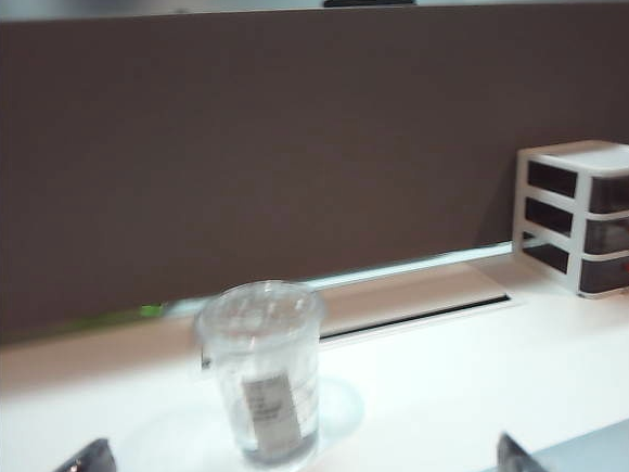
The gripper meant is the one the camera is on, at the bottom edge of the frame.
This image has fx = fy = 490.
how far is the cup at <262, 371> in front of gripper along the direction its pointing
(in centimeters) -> 18.8 cm
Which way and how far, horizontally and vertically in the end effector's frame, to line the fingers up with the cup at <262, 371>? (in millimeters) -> Left by 52 mm, then down by 148 mm
